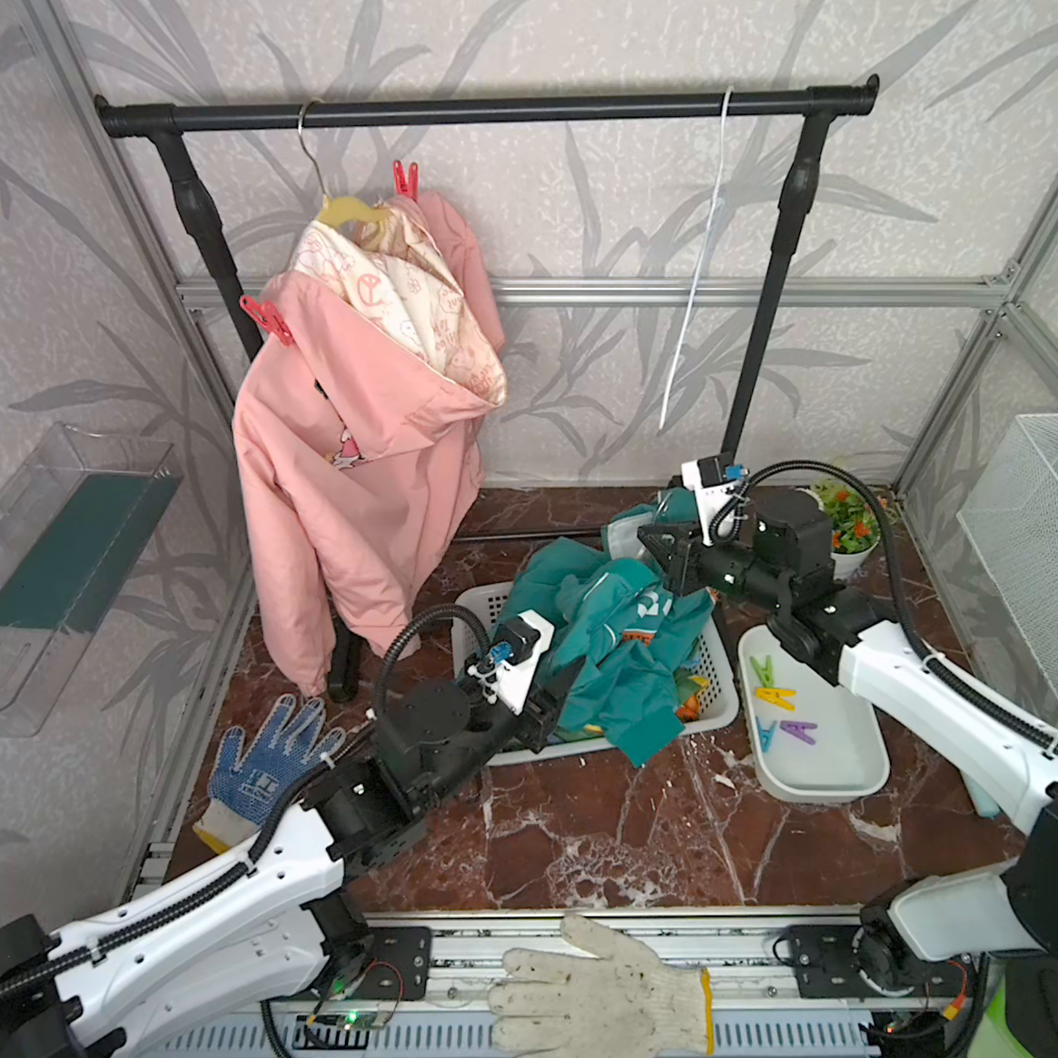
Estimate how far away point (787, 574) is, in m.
0.618
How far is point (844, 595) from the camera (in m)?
0.632
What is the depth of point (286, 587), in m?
0.695
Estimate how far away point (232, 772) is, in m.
0.890
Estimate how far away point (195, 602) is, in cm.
105.1
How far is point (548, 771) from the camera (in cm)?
89.8
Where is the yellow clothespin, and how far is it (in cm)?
(766, 693), 95.1 cm
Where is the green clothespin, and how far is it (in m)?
(766, 680), 0.967 m
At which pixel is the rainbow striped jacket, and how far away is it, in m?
(688, 686), 0.880 m
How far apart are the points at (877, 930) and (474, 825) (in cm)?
46.4
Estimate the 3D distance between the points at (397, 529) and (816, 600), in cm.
53.7
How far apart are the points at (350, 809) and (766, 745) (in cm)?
58.9
